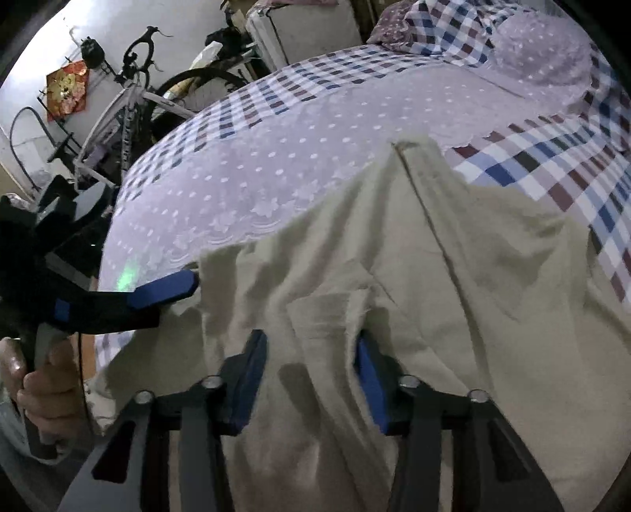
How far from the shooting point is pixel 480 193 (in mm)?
142

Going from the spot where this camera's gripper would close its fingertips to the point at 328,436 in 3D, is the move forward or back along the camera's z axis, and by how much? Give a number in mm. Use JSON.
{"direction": "back", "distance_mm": 29}

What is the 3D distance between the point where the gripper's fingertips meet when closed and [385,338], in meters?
0.039

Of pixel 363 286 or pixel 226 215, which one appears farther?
pixel 226 215

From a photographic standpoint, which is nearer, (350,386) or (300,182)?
(350,386)

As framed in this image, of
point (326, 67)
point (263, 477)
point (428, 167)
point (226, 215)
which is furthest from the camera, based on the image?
point (326, 67)

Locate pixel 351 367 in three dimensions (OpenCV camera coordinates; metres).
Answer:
(0.019, 0.045, 0.108)

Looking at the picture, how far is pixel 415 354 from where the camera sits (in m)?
0.106

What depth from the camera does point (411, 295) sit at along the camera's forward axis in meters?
0.124

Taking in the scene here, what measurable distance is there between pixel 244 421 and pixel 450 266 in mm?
130

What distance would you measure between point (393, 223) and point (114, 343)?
289 millimetres

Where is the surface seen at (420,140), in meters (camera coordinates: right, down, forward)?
(0.092, -0.112, 0.168)

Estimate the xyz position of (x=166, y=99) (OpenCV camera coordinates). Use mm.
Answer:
(-692, -834, 780)

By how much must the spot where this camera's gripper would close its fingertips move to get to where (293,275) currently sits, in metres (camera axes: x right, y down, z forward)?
(-0.012, -0.035, 0.025)

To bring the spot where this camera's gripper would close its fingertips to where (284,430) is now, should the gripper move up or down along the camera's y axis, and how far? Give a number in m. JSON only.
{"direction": "down", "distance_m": 0.045}

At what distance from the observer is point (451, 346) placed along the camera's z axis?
105 mm

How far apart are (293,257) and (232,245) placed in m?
0.047

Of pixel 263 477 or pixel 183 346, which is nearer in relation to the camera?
pixel 263 477

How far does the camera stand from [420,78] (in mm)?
270

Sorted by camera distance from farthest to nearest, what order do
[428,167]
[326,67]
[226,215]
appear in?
[326,67], [226,215], [428,167]

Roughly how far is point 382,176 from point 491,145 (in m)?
0.136

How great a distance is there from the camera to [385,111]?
24.7 centimetres

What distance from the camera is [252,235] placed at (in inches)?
7.79

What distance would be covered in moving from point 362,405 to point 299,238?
0.116 meters

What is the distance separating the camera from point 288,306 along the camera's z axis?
14.0 cm

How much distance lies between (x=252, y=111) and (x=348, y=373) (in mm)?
437

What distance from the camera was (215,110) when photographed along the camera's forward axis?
42.5 centimetres
